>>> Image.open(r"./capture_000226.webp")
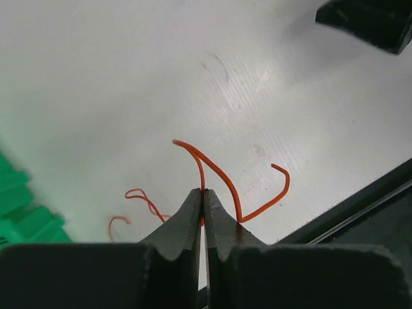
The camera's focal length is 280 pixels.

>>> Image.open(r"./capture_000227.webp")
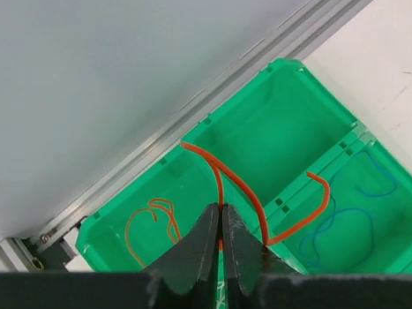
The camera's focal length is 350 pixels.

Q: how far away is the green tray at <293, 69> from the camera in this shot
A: 40.3 centimeters
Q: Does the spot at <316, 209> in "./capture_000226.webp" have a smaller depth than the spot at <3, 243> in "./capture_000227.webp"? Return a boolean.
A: true
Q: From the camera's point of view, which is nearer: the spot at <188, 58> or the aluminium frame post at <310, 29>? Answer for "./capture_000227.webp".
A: the spot at <188, 58>
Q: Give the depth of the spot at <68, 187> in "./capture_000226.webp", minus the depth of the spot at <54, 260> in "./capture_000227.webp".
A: -14.0 centimeters
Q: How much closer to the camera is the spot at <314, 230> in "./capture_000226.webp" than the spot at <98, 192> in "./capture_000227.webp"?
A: 12.4 centimeters
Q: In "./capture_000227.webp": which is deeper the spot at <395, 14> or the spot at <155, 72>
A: the spot at <395, 14>
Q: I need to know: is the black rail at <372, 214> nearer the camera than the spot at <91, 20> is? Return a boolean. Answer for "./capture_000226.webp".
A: false
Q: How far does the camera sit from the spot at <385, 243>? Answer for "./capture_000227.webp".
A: 37.6 centimeters
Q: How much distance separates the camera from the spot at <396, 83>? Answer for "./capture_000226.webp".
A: 33.0 centimeters
